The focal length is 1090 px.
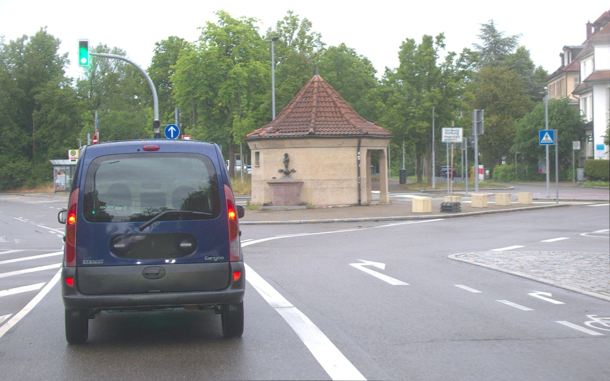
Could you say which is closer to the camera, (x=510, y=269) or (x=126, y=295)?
(x=126, y=295)

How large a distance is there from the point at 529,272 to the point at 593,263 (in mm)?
2717

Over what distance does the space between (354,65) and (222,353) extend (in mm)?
62381

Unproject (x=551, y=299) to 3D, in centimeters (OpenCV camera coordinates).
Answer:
(310, 140, 1360)

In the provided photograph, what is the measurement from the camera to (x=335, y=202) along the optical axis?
1523 inches

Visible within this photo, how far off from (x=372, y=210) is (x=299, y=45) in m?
40.0

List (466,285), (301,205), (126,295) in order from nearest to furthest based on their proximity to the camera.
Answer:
(126,295), (466,285), (301,205)

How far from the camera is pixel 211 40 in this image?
70.1 meters

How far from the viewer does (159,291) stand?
9022mm

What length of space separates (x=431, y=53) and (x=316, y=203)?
3073 centimetres

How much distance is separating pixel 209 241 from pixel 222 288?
0.42 meters

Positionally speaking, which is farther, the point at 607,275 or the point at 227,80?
the point at 227,80

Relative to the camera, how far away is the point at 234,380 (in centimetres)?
811

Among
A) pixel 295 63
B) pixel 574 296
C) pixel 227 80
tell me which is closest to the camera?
pixel 574 296

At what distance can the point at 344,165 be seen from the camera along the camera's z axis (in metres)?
38.8

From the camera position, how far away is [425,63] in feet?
212

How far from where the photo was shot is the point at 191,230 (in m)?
9.07

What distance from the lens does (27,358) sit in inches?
363

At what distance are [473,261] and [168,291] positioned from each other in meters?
11.2

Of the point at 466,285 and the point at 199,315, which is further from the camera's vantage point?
the point at 466,285

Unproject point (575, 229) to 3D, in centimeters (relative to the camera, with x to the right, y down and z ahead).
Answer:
(747, 116, 2983)

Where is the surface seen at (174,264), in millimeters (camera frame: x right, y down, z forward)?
(-1070, 648, 9057)

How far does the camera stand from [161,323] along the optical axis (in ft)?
30.2
